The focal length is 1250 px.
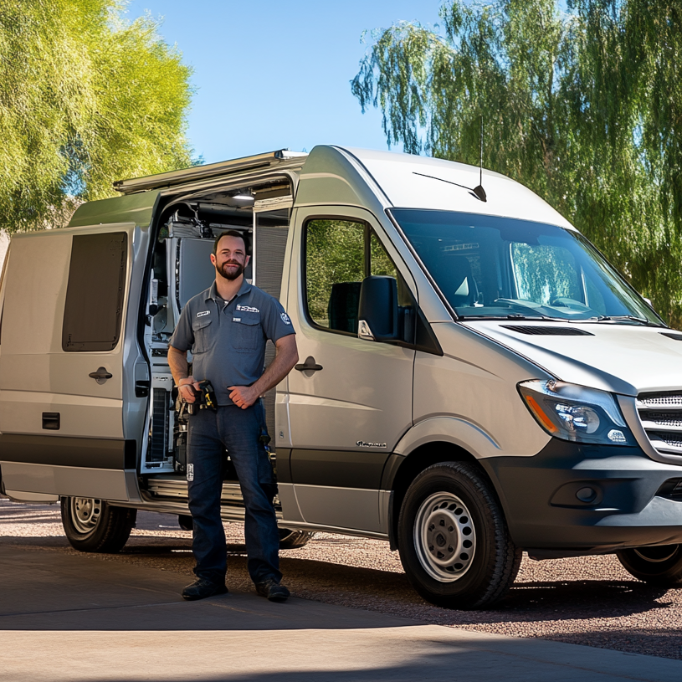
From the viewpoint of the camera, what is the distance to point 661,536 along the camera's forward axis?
7.01 meters

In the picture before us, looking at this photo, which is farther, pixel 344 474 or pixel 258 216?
pixel 258 216

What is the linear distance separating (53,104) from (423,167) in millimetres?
6724

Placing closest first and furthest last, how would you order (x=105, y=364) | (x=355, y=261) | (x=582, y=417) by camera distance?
(x=582, y=417) → (x=355, y=261) → (x=105, y=364)

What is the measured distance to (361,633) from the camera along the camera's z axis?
21.7 ft

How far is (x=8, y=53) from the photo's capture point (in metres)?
12.9

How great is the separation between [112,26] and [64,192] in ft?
10.5

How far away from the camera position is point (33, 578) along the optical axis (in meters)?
8.91

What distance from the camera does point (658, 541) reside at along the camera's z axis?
277 inches

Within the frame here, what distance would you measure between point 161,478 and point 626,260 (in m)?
11.0

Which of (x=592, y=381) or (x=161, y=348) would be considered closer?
(x=592, y=381)

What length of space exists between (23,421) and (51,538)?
2.36m

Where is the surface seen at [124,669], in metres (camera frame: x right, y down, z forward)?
(-0.97, 1.47, 5.71)

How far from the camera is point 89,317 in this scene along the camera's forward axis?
32.9 feet

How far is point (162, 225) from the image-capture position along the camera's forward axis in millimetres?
10164

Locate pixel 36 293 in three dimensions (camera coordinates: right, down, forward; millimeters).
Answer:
(-2554, -401, 10591)

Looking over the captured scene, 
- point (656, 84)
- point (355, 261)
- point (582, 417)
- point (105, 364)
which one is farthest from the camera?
point (656, 84)

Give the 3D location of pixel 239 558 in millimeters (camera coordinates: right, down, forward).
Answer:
(-838, 1803, 10475)

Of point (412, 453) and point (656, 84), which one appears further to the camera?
point (656, 84)

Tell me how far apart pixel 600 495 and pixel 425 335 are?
1.44 metres

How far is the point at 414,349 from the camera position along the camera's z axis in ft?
24.9

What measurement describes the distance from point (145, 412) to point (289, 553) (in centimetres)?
219

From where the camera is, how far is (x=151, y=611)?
24.1ft
